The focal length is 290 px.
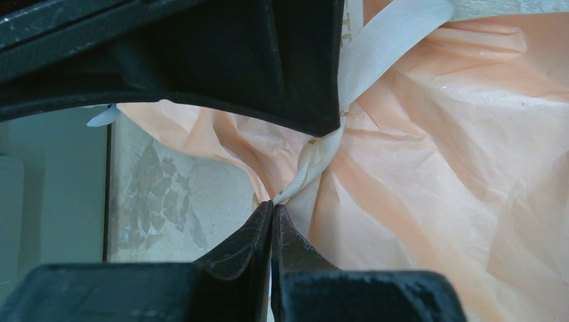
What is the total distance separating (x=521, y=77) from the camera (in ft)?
0.443

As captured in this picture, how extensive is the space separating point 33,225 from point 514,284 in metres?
0.316

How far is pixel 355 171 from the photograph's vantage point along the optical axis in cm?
16.6

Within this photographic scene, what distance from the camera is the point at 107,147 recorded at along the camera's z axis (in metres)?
0.295

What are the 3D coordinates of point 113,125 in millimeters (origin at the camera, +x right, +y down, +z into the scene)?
(-183, -38, 302)

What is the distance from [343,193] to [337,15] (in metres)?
0.100

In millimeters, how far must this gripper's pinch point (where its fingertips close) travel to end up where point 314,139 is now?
42

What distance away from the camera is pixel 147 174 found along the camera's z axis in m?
0.278

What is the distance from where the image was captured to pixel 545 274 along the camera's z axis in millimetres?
129

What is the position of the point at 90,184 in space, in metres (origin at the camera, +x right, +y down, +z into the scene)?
(-0.187, 0.021, 0.271)

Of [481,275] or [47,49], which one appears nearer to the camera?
[47,49]

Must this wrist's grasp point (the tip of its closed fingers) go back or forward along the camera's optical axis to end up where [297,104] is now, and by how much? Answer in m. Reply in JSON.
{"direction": "back", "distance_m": 0.039}

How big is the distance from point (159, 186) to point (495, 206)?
25.8 centimetres

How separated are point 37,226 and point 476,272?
0.301 metres

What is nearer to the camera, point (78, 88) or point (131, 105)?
point (78, 88)

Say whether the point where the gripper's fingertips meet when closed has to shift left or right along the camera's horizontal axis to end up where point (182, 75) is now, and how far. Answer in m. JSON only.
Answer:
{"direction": "left", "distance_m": 0.024}

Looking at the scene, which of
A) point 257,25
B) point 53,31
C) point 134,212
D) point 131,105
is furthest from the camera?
point 134,212

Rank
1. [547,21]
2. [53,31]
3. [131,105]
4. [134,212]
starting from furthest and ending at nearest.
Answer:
1. [134,212]
2. [131,105]
3. [547,21]
4. [53,31]

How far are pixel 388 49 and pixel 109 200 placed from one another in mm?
295

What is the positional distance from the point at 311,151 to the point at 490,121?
86 millimetres

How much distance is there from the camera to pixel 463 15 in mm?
142

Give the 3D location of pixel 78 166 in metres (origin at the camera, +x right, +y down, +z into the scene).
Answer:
(-0.191, 0.004, 0.261)

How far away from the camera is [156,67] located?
77 mm

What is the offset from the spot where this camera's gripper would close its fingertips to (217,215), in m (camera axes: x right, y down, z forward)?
(-0.053, 0.020, 0.095)

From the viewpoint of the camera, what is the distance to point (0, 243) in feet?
0.648

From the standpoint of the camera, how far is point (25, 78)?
68mm

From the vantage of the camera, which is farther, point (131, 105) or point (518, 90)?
point (131, 105)
